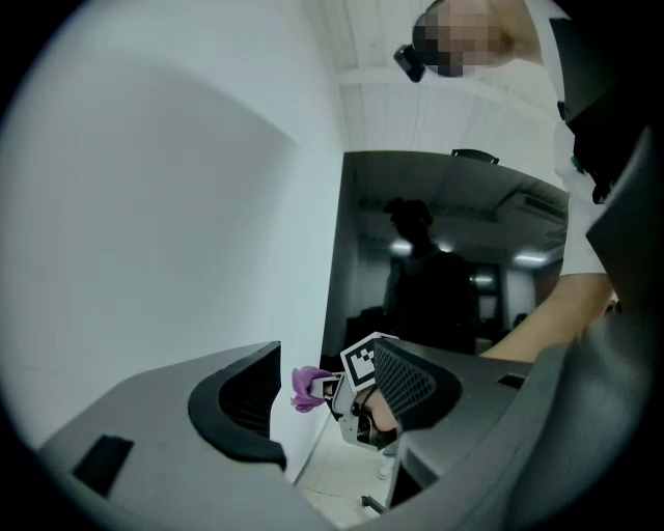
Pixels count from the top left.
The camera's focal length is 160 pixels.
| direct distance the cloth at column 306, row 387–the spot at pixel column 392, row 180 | 550 millimeters |
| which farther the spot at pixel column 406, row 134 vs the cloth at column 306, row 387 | the spot at pixel column 406, row 134 |
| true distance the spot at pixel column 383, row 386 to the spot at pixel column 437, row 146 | 2204 millimeters |
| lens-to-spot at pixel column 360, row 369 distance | 183 millimeters |
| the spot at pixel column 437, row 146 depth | 1323 millimeters |
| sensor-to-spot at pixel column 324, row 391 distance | 217 millimeters |
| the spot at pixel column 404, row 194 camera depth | 398 millimeters |
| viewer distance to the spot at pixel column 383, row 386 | 79 millimeters |
